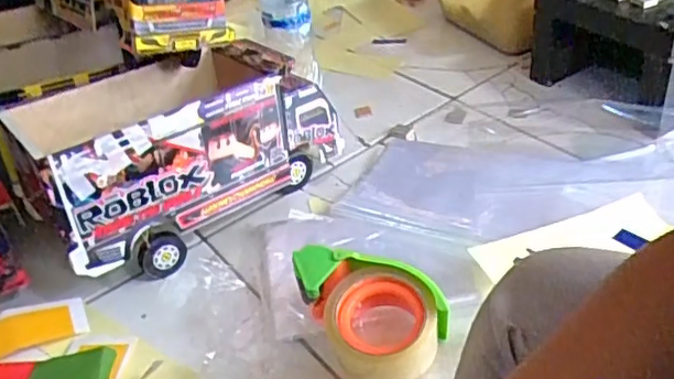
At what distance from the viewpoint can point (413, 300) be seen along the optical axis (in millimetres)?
571

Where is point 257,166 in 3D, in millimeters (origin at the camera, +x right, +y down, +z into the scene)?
(-85, -24, 704)

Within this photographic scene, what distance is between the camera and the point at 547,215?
2.211ft

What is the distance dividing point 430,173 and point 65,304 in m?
0.423

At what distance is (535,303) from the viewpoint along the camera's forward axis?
36.8 centimetres

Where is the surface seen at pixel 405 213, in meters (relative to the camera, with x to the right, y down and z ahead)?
(0.073, 0.025, 0.697)

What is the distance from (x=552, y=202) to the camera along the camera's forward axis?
69.2 cm

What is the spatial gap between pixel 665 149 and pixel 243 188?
0.485 meters

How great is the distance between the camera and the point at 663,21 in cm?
74.4

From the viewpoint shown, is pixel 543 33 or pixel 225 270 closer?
pixel 225 270

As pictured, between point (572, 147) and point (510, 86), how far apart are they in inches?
6.49

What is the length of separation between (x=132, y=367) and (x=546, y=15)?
67.3 centimetres

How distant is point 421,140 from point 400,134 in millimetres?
39

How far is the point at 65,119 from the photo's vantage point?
670mm

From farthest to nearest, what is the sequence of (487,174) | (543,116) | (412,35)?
(412,35) > (543,116) > (487,174)

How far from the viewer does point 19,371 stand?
0.659m

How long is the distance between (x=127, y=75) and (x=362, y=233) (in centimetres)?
29.7

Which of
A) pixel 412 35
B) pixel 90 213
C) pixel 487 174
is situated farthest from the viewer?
pixel 412 35

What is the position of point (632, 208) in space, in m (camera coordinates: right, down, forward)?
(0.304, 0.020, 0.672)

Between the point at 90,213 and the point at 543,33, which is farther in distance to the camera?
the point at 543,33

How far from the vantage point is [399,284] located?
577 millimetres

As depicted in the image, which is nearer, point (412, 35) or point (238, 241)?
point (238, 241)

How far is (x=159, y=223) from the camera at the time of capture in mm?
655
